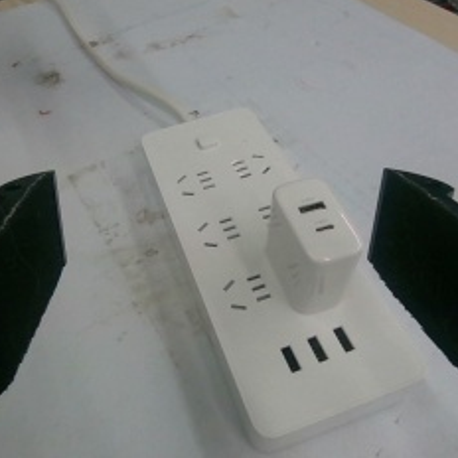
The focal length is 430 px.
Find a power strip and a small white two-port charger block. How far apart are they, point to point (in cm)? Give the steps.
Power strip: at (320, 366), depth ≈ 19.4 cm
Small white two-port charger block: at (312, 247), depth ≈ 18.0 cm
Difference in the image plane ≈ 5.5 cm
Depth difference = 19.4 − 18.0 = 1.4 cm
Straight-line distance = √(difference in the image plane² + depth difference²) = √(5.5² + 1.4²) = 5.7 cm
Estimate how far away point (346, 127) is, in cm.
33.6
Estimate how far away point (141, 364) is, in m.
0.232
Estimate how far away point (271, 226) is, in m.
0.213
